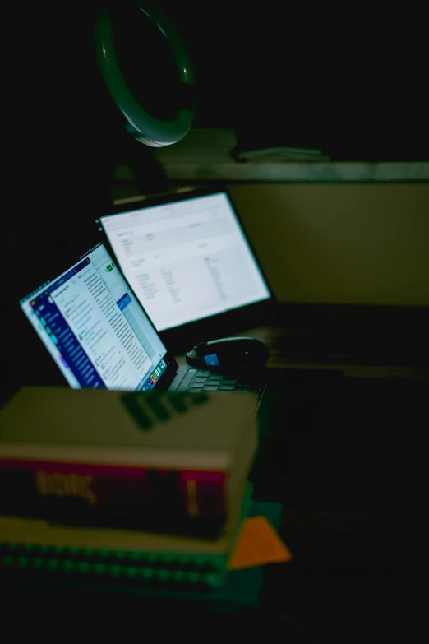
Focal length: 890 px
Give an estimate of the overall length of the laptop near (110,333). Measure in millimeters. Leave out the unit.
285
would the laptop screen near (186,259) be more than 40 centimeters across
nope
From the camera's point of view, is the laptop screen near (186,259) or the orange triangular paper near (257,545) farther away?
laptop screen
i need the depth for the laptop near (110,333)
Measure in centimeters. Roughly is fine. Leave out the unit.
111
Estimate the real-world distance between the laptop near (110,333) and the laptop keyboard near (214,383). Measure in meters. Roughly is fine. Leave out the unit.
0.19
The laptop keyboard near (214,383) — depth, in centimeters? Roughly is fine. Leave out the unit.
123
